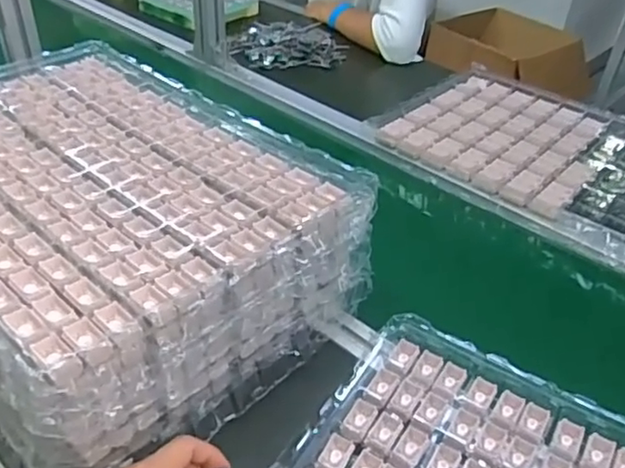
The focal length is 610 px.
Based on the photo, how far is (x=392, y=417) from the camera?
1.755 ft

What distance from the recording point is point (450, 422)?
0.535 m

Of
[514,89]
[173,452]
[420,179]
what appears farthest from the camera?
[514,89]

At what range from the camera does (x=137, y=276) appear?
48.5 centimetres

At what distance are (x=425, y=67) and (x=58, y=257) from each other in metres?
0.955

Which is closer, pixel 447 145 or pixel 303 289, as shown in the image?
pixel 303 289

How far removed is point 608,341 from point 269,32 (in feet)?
2.741

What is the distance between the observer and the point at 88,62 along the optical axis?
81.0 cm

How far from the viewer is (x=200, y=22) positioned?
43.80 inches

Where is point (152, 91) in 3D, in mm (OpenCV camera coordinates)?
(-197, -175, 751)

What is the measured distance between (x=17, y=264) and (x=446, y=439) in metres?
0.387

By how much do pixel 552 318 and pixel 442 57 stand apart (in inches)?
65.54

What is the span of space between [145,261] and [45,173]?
7.18 inches

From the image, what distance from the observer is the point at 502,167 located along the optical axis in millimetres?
870

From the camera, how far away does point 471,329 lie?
0.938 metres

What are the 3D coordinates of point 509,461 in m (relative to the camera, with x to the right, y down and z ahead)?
(0.164, 0.190, 0.505)

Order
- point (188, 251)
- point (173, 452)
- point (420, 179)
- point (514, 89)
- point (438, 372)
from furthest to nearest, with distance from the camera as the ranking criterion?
point (514, 89)
point (420, 179)
point (438, 372)
point (188, 251)
point (173, 452)

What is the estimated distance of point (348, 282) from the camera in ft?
2.025

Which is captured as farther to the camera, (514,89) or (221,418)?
(514,89)

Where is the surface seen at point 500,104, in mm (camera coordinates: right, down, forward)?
(319, -219, 1052)

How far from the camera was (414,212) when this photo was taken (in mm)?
915

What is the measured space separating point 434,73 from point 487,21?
1559 mm

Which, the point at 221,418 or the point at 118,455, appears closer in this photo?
the point at 118,455
